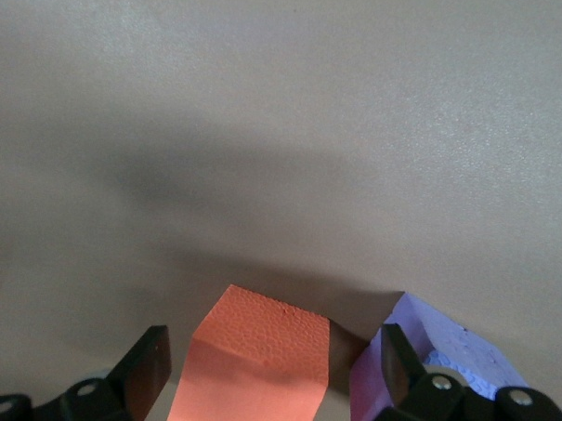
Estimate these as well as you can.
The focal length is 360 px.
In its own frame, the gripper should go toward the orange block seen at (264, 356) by 4 millimeters left and 2 millimeters down.
